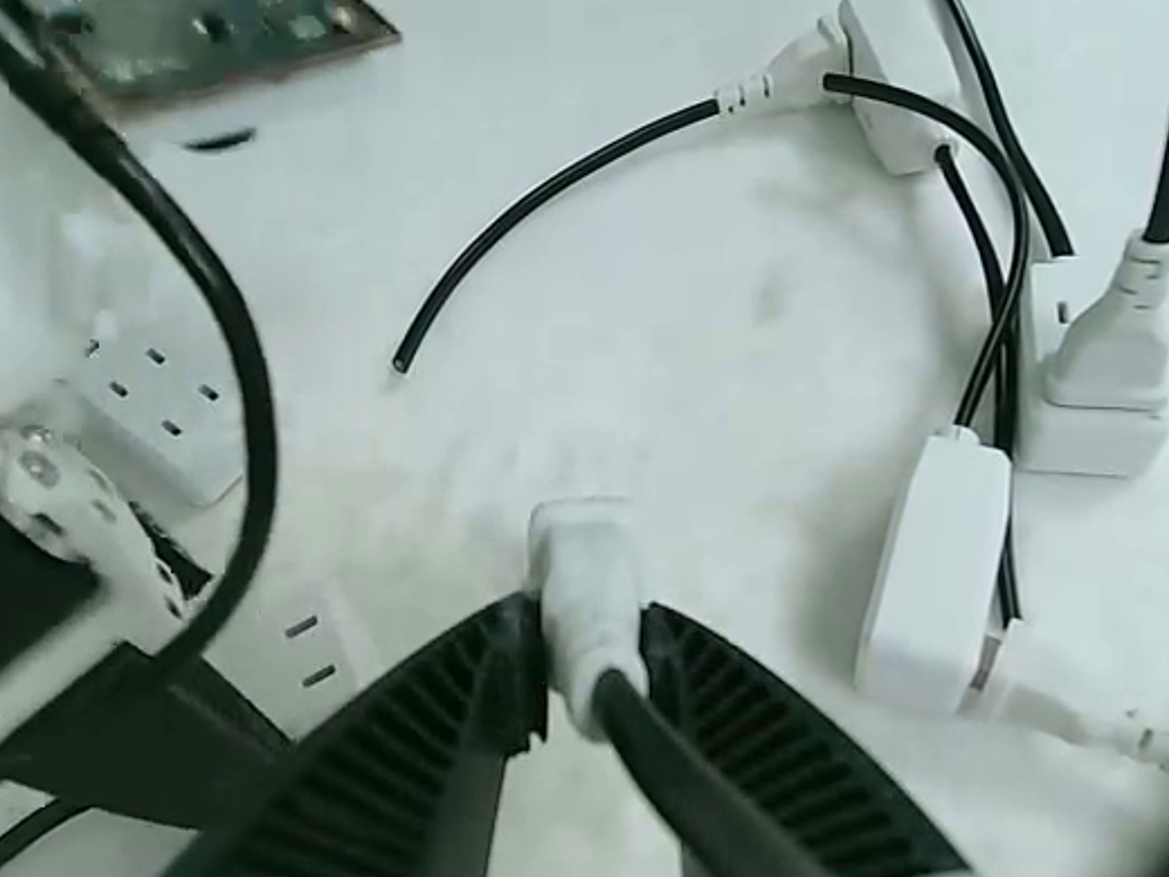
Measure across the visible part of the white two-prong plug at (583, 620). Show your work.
True size ≈ 1.3 cm
Endpoints: (542, 627), (640, 611)
Apparent size = √((640 - 542)² + (627 - 611)²) = 99 px
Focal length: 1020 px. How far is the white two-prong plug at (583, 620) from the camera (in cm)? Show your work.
Distance = focal length · true size / apparent size = 1020 · 1.3 / 99 = 13.4 cm
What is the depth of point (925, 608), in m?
0.194
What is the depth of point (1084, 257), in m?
0.254
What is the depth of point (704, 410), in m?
0.253
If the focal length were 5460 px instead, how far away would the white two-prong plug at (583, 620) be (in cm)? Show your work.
Distance = focal length · true size / apparent size = 5460 · 1.3 / 99 = 71.7 cm
